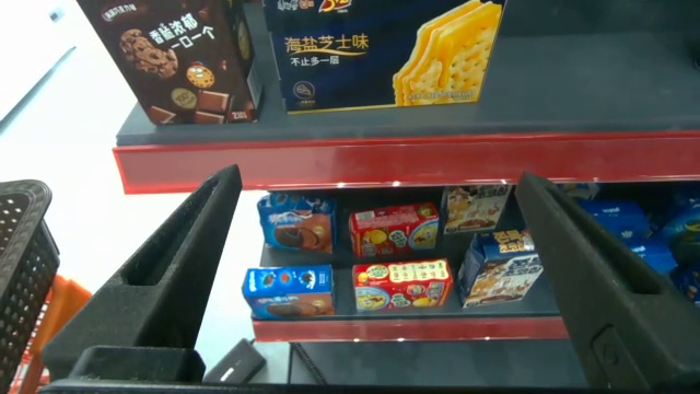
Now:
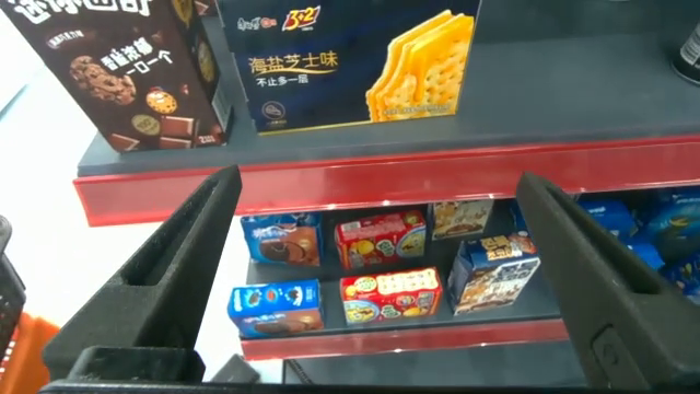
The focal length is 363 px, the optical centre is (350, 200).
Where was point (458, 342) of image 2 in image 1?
[465, 333]
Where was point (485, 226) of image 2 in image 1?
[497, 222]
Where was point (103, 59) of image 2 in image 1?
[151, 33]
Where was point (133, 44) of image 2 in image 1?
[181, 19]
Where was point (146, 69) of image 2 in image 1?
[189, 44]
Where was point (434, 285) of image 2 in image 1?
[445, 275]
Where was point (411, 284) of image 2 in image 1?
[422, 273]
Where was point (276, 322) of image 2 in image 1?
[288, 304]
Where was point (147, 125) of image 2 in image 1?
[184, 98]
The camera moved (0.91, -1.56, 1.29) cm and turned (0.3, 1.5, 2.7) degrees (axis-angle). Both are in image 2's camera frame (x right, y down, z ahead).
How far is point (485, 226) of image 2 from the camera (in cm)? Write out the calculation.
Match in image 1: (497, 222)
Lens distortion: small
Corrected for the turn = (497, 222) rotated by (-0.3, -1.5, -2.7) degrees = (487, 217)
Disparity in y = 217 − 226 = -9 px, too small to triangulate
Estimated depth ≈ 66.5 cm
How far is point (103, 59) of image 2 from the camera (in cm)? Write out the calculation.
Match in image 1: (151, 33)
Lens distortion: small
Corrected for the turn = (151, 33) rotated by (-0.3, -1.5, -2.7) degrees = (131, 43)
Disparity in x = 131 − 103 = 28 px
Pixels from centre = 131 − 350 = -219 px
Depth = (focal length × move right − pixels from centre × move ahead) / disparity = (363 × 0.91 − (-219) × 1.29) / 28 = (330.33 − (-282.51)) / 28 = 612.84 / 28 = 21.9 cm
